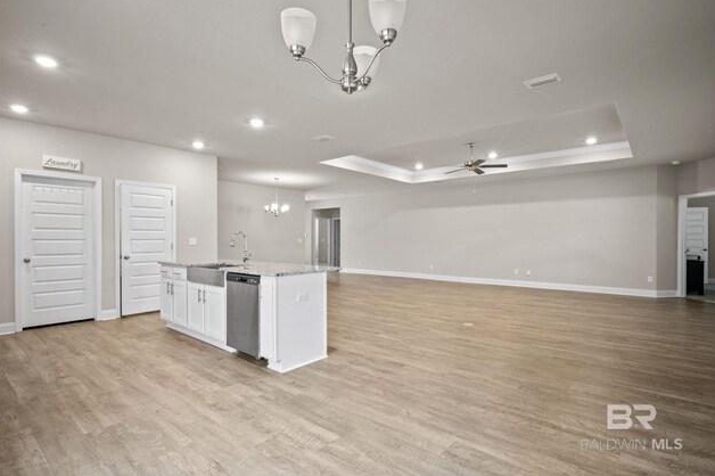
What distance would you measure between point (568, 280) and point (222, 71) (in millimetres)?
8377

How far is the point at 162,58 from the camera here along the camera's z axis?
10.0ft

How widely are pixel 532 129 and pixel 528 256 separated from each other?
4.22 meters

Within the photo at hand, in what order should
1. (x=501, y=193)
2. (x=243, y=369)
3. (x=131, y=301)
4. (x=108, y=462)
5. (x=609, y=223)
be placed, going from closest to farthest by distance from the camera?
(x=108, y=462), (x=243, y=369), (x=131, y=301), (x=609, y=223), (x=501, y=193)

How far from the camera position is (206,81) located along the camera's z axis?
3.51 m

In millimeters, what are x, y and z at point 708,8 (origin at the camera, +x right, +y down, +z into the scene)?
(2252, -1470, 2307)

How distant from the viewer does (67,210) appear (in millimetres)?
4987

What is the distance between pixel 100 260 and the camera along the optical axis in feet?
17.0

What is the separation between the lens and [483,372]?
325 cm

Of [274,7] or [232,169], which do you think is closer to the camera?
[274,7]

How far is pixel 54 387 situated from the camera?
9.48 ft

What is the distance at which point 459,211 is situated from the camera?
33.3 feet

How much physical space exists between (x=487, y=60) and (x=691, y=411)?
304cm

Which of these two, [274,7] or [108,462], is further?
[274,7]

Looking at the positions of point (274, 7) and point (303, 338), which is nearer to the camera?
point (274, 7)

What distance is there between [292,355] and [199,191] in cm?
424

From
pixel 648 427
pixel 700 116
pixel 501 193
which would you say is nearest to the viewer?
pixel 648 427

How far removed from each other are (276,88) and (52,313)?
4.36m

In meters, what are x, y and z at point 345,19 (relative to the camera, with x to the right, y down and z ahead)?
(-0.08, -1.53, 2.52)

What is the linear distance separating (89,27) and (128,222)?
3502mm

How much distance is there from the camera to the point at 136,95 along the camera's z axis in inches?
150

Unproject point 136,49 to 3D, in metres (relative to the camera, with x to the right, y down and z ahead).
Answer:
(-1.79, -1.52, 2.90)

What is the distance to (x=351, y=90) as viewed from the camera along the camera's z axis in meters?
2.00
